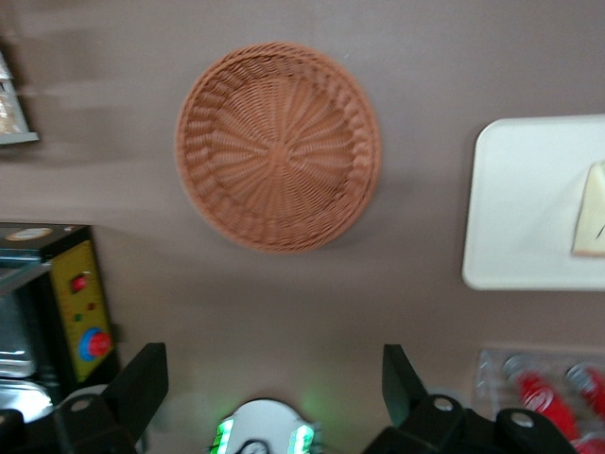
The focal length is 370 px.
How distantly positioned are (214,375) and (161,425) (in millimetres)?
196

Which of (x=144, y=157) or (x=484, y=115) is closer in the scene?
(x=484, y=115)

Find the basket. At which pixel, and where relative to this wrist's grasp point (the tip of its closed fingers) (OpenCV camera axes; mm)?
(277, 147), offset (-30, -181, 392)

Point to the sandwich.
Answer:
(591, 213)

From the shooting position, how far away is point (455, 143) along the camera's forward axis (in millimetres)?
539

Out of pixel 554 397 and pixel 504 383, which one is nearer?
pixel 554 397

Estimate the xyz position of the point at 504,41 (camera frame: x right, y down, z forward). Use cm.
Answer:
(26.8, -25.6, 48.9)

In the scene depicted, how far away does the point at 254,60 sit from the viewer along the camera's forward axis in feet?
1.593

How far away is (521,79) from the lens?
1.648 ft

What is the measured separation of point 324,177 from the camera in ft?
1.845

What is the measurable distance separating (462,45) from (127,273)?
0.661 meters

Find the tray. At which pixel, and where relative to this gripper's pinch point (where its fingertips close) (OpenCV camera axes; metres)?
[520,208], offset (0.342, -0.088, 0.396)

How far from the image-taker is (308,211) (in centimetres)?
58.1

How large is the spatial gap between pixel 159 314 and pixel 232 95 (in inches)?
16.89

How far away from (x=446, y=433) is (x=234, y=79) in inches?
20.33

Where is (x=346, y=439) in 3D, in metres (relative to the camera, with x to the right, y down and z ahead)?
(0.086, 0.429, 0.755)

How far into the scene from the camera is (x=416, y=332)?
0.654 metres

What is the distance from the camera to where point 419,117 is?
532 mm

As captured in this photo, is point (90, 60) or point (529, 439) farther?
point (90, 60)

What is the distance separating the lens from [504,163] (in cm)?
53.9
